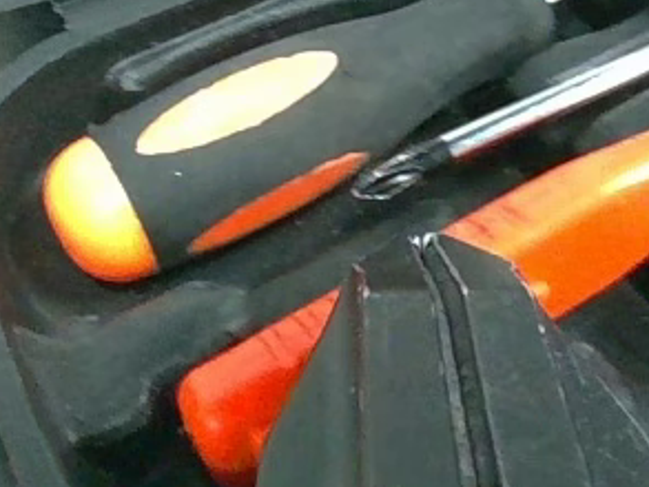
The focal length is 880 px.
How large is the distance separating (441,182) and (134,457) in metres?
0.057

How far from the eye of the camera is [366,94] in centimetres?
12.2

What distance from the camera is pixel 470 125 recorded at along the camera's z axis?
0.123 m

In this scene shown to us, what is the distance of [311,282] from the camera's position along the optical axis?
0.379ft

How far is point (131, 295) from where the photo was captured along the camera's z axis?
0.121 metres

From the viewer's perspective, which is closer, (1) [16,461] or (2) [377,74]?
(1) [16,461]

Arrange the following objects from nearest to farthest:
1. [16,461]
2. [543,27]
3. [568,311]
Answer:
1. [16,461]
2. [568,311]
3. [543,27]

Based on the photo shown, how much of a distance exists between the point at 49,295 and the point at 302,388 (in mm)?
55

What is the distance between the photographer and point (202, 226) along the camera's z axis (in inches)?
4.56

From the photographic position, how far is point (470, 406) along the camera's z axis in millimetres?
64

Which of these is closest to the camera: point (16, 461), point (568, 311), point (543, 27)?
point (16, 461)

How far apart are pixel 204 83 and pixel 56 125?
0.073ft

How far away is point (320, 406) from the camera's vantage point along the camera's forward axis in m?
0.069

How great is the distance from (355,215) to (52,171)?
0.042m

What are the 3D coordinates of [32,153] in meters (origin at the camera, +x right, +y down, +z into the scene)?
(-0.041, -0.013, 0.122)

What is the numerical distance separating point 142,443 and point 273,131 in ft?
0.143

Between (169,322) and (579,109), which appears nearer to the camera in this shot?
(169,322)

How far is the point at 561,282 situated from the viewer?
4.29 inches

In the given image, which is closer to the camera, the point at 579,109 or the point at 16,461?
the point at 16,461

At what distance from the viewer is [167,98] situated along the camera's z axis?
0.119 meters

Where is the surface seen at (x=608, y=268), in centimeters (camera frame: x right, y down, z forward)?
(3.6, 0.3, 11.1)

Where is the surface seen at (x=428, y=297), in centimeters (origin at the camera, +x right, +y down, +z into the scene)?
(0.9, 0.5, 7.6)
